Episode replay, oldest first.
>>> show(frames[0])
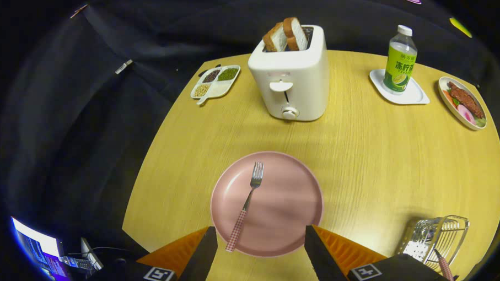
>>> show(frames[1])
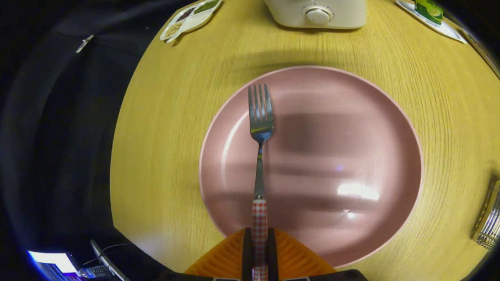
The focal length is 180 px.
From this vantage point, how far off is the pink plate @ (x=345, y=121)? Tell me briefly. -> It's 15.1 centimetres away.
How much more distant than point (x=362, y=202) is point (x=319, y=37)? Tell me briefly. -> Looks like 5.9 centimetres.
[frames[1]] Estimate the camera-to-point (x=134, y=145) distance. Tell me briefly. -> Somewhere near 29.4 centimetres.
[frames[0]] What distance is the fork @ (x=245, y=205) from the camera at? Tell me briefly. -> 29.7 centimetres from the camera.
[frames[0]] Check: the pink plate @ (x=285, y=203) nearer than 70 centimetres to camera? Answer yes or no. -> Yes
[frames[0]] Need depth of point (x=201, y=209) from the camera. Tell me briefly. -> 34.1 centimetres or so.
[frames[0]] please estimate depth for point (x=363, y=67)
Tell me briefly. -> I'd estimate 40.4 centimetres.
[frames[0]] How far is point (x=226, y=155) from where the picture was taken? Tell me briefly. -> Around 39.5 centimetres.
